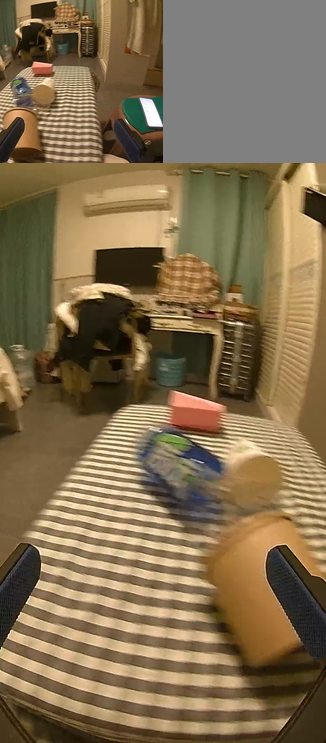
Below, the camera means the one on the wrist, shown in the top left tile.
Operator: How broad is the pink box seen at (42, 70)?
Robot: 63 millimetres.
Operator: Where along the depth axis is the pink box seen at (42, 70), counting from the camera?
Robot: 504 millimetres.
